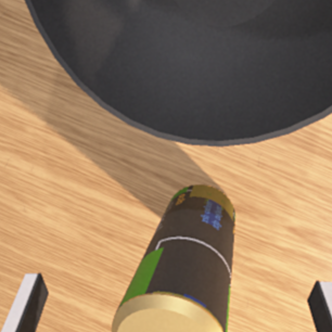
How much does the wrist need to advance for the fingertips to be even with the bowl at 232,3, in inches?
Roughly 5.9in
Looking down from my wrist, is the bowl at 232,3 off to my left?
No
